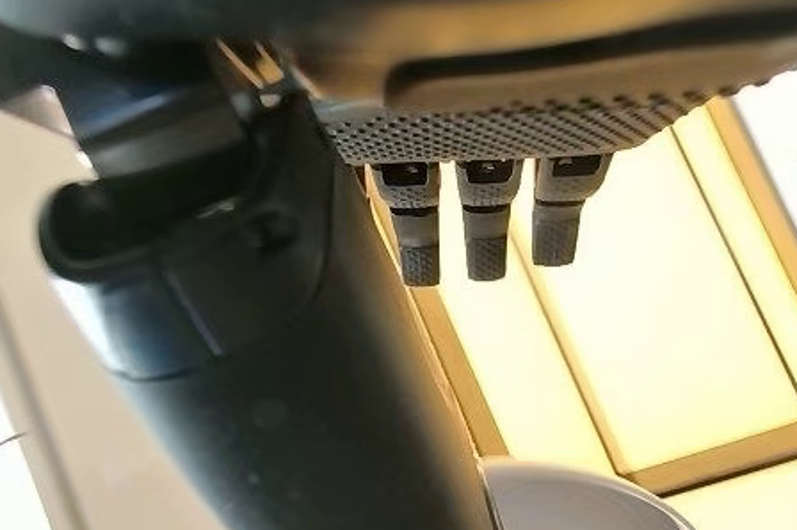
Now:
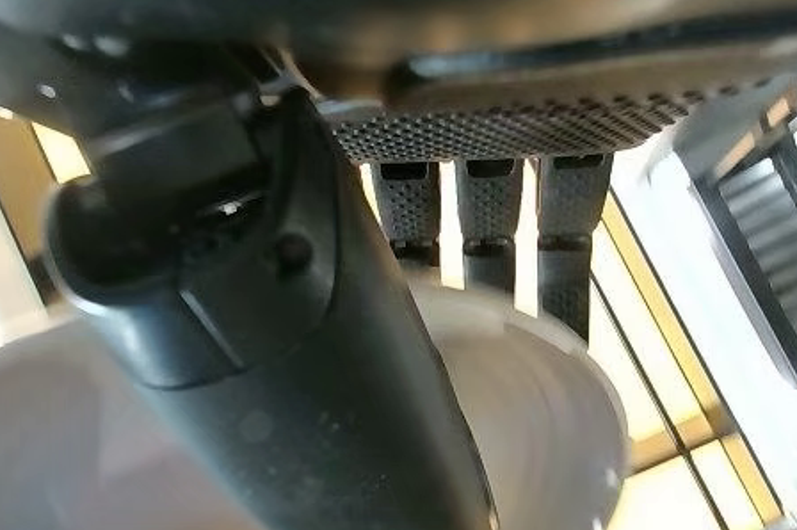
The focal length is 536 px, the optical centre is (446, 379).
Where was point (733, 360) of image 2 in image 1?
out of view
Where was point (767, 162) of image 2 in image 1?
out of view
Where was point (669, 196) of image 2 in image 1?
out of view
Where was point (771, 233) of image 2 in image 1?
out of view
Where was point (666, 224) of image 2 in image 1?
out of view
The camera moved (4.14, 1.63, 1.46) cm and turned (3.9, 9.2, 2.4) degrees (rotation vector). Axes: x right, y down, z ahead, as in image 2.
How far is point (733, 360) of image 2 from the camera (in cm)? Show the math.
In image 1: out of view, so can't triangulate
Depth by eye ~ 52.9 cm
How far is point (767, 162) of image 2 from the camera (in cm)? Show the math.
In image 1: out of view, so can't triangulate
Depth by eye ~ 45.5 cm
